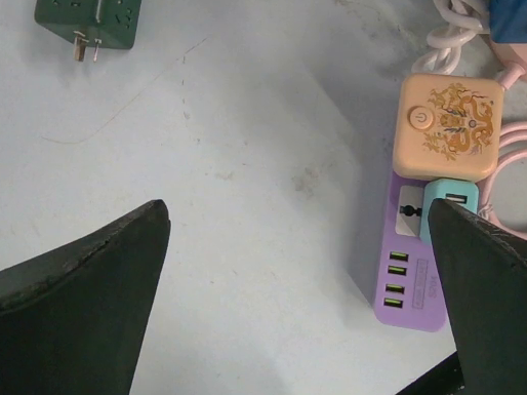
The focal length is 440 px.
### Is 'go right' good advice for getting the gripper to the purple power strip, judging by the camera view?
yes

### Cropping away the upper part of the picture bit by bit, which of the purple power strip or the beige cube plug is the last to remain?
the purple power strip

### Suppose the image is cut in two down the middle and only the right piece is saved. Is the beige cube plug in the saved piece?
yes

